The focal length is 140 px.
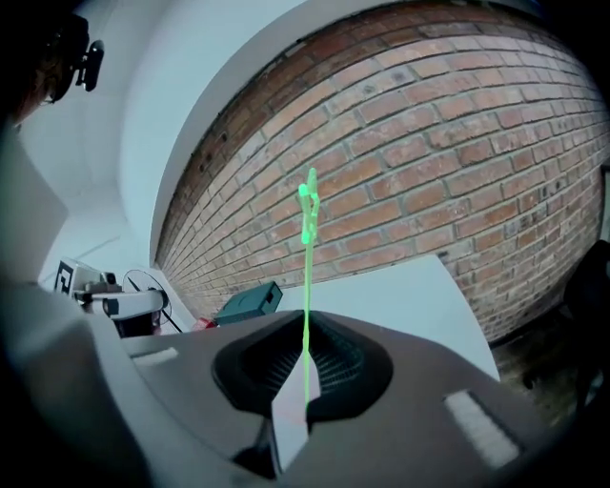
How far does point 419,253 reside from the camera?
1.107ft

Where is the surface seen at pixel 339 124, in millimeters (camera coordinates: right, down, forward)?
(80, -286, 290)

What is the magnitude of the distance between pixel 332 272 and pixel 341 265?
0.144ft

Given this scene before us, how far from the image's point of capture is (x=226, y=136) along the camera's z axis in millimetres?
407

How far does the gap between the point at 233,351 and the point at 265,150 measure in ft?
1.561

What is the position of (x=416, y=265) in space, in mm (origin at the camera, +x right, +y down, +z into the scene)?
(293, 65, 330)

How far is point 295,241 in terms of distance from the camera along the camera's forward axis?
0.474 meters

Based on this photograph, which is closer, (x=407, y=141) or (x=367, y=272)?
(x=407, y=141)

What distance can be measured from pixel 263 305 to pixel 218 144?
0.600m

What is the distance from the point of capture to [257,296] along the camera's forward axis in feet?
1.514

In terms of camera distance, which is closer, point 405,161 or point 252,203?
point 405,161

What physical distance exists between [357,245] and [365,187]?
0.161 metres

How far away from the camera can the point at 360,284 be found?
395 millimetres

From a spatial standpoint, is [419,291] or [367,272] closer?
[419,291]

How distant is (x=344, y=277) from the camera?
1.505 feet

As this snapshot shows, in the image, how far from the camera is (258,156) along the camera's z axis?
0.400 metres

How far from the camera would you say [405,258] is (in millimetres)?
360
